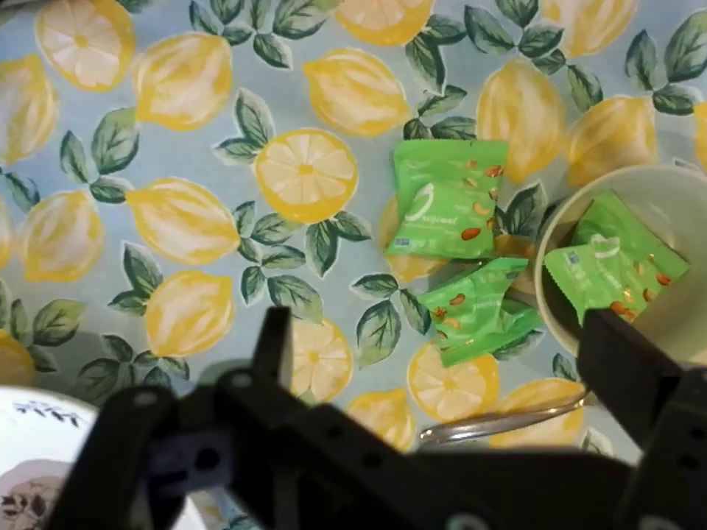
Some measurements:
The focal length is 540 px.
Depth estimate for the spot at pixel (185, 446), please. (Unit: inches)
about 4 in
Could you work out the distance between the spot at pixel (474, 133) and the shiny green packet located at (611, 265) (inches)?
about 6 in
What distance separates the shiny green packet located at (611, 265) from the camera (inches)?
about 16 in
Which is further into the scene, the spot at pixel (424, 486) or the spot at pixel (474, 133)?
the spot at pixel (474, 133)
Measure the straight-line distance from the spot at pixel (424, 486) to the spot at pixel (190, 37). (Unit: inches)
about 16 in
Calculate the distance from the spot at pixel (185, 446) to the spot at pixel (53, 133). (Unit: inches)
about 16 in
